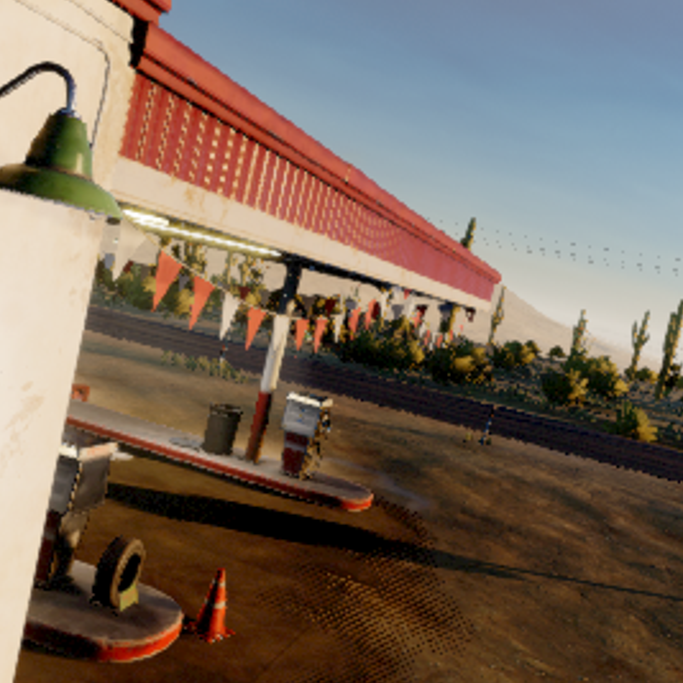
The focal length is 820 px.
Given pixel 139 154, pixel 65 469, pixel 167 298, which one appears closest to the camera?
pixel 139 154

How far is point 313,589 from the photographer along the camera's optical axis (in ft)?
34.1

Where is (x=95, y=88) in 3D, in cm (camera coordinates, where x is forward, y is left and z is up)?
(364, 106, 109)

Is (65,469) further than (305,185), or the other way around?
(65,469)

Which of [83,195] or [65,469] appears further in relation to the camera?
[65,469]

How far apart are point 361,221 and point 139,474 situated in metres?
7.92

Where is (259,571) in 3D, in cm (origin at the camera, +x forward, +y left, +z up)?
(1059, 105, -302)

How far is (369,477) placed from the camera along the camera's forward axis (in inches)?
680

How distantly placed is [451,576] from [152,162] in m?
9.40

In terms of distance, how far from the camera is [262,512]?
43.2 feet

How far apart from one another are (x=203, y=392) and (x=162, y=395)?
1496 millimetres

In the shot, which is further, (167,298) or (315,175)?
(167,298)

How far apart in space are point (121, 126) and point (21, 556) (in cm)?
207

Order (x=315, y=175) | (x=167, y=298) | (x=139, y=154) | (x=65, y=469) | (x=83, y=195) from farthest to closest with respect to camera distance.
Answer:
1. (x=167, y=298)
2. (x=65, y=469)
3. (x=315, y=175)
4. (x=139, y=154)
5. (x=83, y=195)

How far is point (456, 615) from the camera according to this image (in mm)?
10606

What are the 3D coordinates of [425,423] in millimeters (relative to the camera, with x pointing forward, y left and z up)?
(24493, -2590, -2514)

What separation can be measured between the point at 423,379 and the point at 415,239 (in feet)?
88.9

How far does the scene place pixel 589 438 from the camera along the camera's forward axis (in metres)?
28.7

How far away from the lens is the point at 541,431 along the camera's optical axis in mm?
27824

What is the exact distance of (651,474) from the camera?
23131 millimetres

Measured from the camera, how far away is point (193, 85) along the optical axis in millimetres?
4220

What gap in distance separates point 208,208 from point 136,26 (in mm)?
1231

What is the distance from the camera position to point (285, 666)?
8.23 meters
